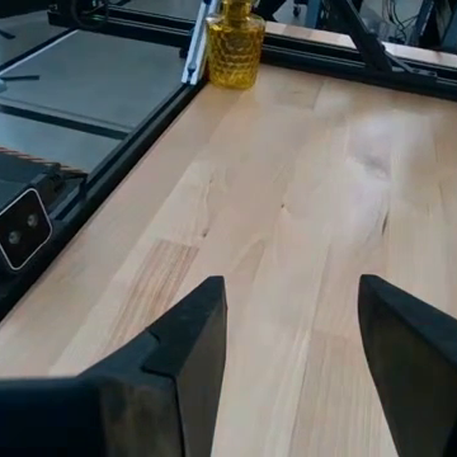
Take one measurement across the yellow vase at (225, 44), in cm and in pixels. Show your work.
Real size ≈ 6.6 cm
Opposite edges: (207, 44), (260, 44)
Size in the image = 260 − 207 = 53 px
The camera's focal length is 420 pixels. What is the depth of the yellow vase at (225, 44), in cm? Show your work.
Distance = focal length × real size ÷ size in the image = 420 × 6.6 ÷ 53 = 52.3 cm
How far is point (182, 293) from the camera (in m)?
0.283
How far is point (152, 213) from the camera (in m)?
0.341
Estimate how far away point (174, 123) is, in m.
0.453
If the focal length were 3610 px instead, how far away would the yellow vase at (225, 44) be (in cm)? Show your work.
Distance = focal length × real size ÷ size in the image = 3610 × 6.6 ÷ 53 = 449.5 cm
